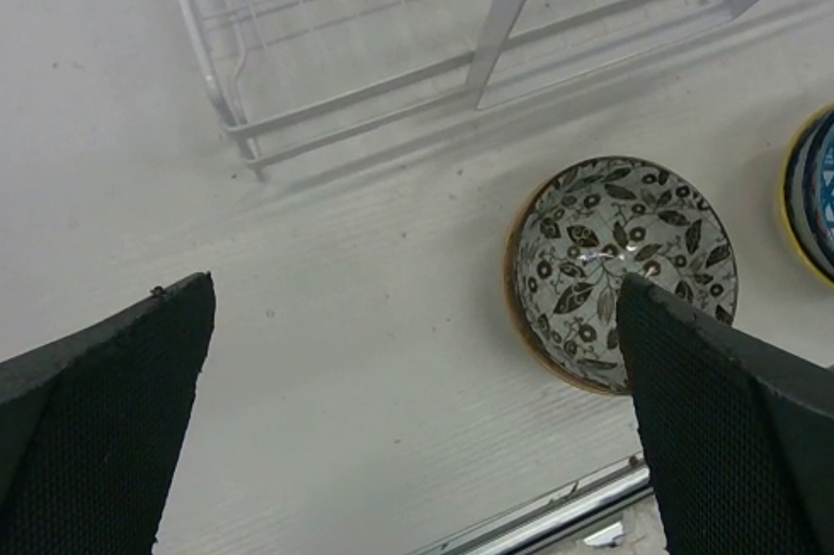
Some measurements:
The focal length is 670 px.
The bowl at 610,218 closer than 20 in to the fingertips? yes
